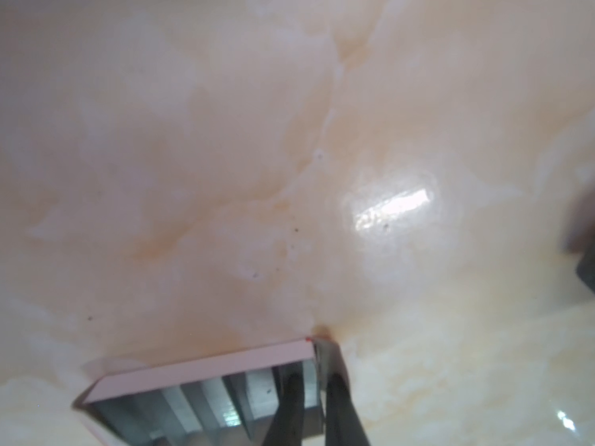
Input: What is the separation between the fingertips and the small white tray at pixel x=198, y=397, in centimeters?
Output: 3.8 cm.
